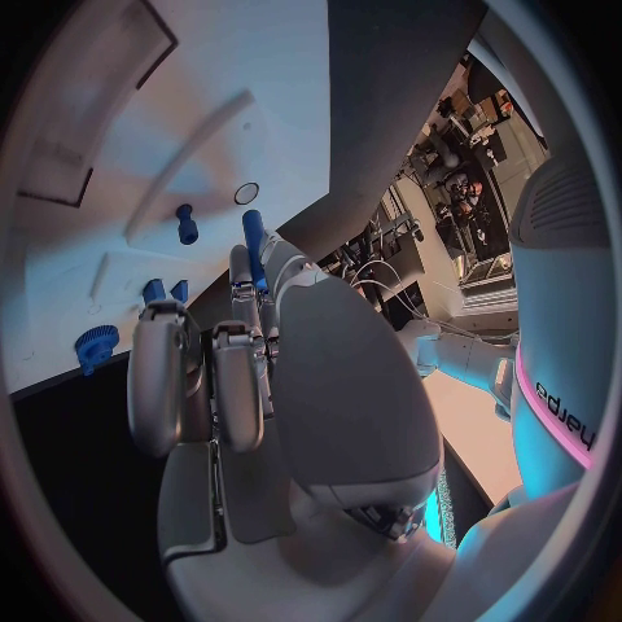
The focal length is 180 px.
Input: What's the depth to point [183, 160] in mm? Digits only.
Output: 67
Input: What's the distance to point [429, 242] from the camera position in mm? Digits only.
Output: 2536
Input: Using depth, how far is point [167, 166] from point [386, 156] in mm? Digits only.
Output: 260
